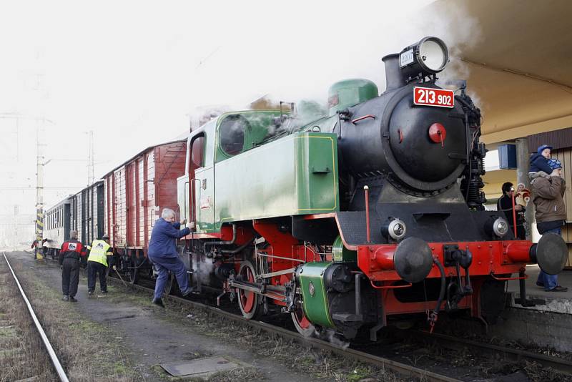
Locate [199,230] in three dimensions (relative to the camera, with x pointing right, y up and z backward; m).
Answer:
(-1.29, -0.59, -7.83)

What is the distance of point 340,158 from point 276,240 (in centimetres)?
125

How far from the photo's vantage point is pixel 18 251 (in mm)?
48562

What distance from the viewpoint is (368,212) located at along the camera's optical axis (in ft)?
14.7

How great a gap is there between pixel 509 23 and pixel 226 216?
457cm

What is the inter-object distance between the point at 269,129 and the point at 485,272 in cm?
379

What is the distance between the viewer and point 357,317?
4449 millimetres

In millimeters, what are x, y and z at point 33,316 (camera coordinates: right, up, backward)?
(-3695, -1840, -7727)

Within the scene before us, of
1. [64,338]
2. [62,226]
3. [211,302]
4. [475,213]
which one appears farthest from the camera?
[62,226]

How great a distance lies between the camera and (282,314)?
7.70 m

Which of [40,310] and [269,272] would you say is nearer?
[269,272]

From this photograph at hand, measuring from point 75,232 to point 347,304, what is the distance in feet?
25.3

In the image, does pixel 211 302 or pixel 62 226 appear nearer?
pixel 211 302

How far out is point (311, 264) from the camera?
5016mm

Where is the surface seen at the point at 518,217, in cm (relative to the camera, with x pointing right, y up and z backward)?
(257, -30, -583)

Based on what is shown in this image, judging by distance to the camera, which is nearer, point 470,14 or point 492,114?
point 470,14

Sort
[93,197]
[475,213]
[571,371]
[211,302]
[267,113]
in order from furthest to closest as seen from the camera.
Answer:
[93,197], [211,302], [267,113], [475,213], [571,371]

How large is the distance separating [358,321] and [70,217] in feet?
71.2

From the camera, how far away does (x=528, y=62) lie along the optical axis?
855cm

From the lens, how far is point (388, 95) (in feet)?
16.5

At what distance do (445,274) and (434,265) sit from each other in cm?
15

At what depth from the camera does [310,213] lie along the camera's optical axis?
4.89 metres

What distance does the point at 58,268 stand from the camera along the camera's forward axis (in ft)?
67.8
